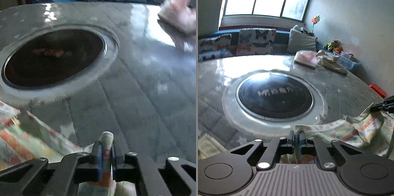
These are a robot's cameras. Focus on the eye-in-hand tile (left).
### Relative to the spot at (179, 120), how far back does the spot at (152, 21) sit? Roughly is fine.
Roughly 9 inches farther from the camera.

### distance camera the spot at (52, 94)
Roughly is fine.
Close to 12 inches.

### Looking at this photo, is the spot at (180, 22) farther from the camera than the spot at (154, 88)?
Yes

### Estimate how far from the lens the spot at (21, 67) is. Roughly is fine.
15 inches from the camera.

### If I'm looking through this camera, how far away is the spot at (163, 150)? Roughly is fine.
8 inches or so.

